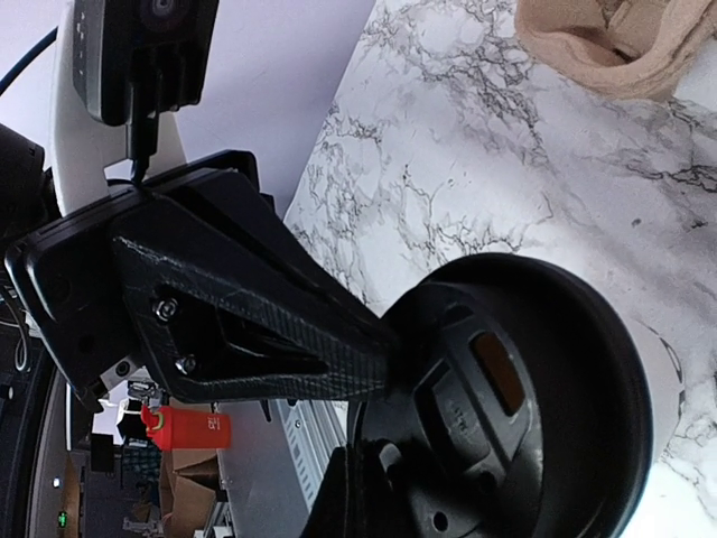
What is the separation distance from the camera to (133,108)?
0.083 meters

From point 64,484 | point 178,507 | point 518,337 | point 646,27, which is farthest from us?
point 64,484

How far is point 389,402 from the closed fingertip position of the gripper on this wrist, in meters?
0.019

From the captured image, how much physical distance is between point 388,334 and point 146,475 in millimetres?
3387

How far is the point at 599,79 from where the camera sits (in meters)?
0.116

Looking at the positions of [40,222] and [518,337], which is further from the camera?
[40,222]

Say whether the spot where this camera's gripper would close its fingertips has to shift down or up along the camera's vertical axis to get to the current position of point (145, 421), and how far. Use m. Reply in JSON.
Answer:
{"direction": "down", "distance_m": 0.245}

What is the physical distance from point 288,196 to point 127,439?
11.863 feet

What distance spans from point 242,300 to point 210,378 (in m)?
0.038

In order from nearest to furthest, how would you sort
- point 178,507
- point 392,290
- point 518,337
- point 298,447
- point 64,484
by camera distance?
point 518,337 < point 392,290 < point 298,447 < point 178,507 < point 64,484

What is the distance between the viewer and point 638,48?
13.4cm

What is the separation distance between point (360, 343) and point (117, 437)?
4046mm

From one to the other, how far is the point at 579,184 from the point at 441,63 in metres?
0.185

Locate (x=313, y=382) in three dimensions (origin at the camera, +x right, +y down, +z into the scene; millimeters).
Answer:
(-9, 29, 95)

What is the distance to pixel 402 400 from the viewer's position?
90 mm

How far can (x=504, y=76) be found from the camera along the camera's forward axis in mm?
232

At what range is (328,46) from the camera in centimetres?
50.8

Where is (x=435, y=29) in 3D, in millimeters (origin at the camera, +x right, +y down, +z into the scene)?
(82, -224, 315)

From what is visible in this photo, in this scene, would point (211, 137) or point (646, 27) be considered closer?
point (646, 27)

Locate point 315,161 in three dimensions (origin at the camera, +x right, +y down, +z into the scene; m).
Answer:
(-0.047, -0.144, 0.524)

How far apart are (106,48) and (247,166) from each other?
8.2 cm

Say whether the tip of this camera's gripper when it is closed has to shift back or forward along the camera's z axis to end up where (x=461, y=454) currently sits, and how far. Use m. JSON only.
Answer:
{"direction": "back", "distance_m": 0.022}

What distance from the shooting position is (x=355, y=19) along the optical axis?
0.494 m

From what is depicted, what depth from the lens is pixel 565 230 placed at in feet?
0.595

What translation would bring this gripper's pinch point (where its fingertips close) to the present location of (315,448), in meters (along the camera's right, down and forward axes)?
(-0.037, 0.143, 0.288)

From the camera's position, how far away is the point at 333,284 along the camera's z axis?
93 millimetres

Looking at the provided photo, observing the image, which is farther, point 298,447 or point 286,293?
point 298,447
